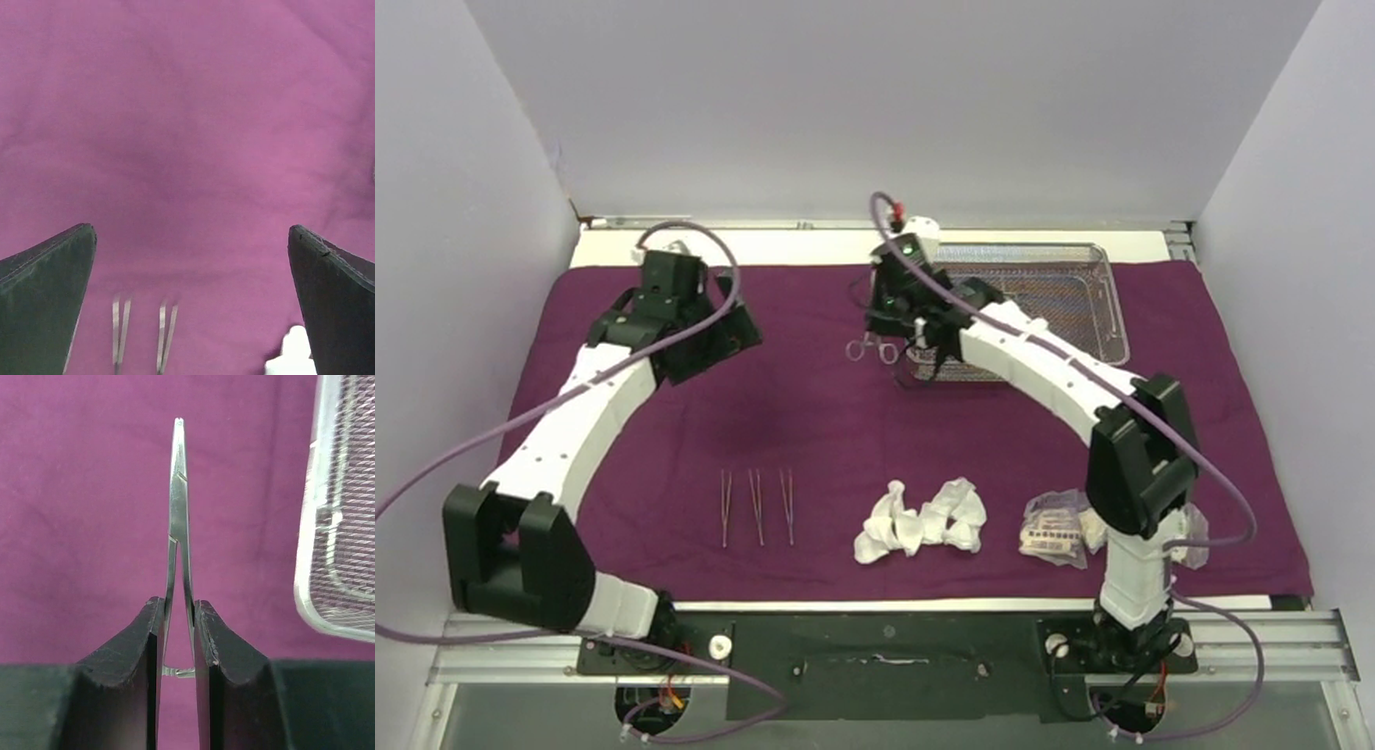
Tell me if the tool tip is pointed at the cloth near column 185, row 140 with no more than 30 mm of miss.
a: No
b: Yes
a

Report the distance the cloth near column 185, row 140 lies ahead of the fingertips along the gripper's heading.
a: 282 mm
b: 142 mm
b

